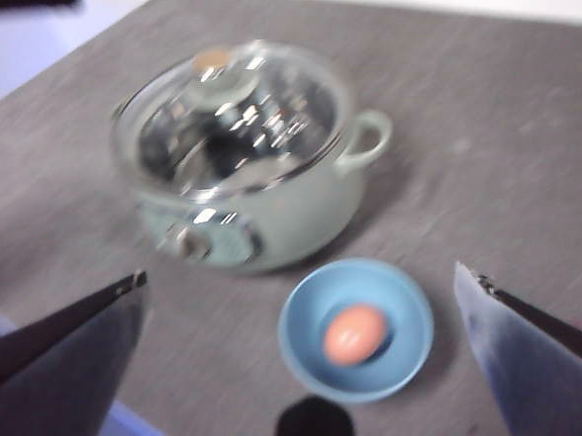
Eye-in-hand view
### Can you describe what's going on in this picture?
A pale green electric cooking pot with a clear lid sits on a grey surface, with a small blue bowl holding an egg in front of it. Gripper fingers reach in from the left and right edges. The picture is a little blurry.

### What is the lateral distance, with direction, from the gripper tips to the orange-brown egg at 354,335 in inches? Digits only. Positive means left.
-1.6

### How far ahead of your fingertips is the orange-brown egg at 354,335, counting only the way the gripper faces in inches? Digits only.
7.5

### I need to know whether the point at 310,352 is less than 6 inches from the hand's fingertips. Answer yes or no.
no

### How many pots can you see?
There is one pot.

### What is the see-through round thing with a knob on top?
A pot lid

